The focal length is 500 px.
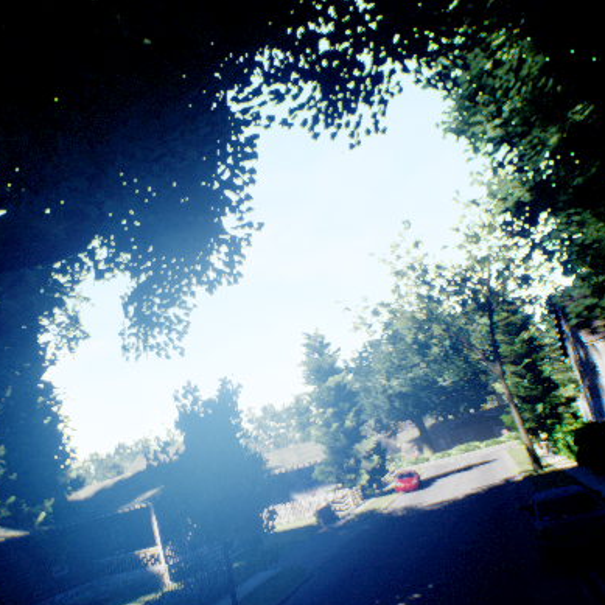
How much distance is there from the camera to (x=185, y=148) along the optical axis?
1553 cm

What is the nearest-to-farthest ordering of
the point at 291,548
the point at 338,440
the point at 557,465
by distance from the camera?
the point at 291,548
the point at 557,465
the point at 338,440

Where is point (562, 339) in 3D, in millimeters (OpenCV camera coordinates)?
(19661, 3245, 41962)

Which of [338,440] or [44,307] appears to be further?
[338,440]

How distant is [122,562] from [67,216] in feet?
76.8

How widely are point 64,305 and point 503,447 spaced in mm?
61155

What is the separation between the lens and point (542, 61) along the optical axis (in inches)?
913

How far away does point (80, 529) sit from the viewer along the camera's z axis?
25856 millimetres

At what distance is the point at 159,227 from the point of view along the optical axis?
2263cm

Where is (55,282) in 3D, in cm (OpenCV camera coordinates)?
(-1200, -96, 2281)

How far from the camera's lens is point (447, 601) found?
12.6 meters

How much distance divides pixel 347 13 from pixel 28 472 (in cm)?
2675

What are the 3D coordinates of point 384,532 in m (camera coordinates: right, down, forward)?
(4.03, 11.62, 24.66)

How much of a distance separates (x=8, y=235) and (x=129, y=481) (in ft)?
71.8

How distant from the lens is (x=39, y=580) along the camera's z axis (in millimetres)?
22137

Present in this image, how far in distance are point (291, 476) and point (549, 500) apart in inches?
1477

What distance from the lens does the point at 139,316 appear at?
69.9 ft

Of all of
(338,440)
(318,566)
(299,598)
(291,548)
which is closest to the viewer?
(299,598)

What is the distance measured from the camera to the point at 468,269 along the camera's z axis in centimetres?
3404

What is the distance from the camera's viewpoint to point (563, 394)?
163ft

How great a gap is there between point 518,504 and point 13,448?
27.0 meters

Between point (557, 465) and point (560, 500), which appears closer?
point (560, 500)

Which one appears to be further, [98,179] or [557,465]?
[557,465]
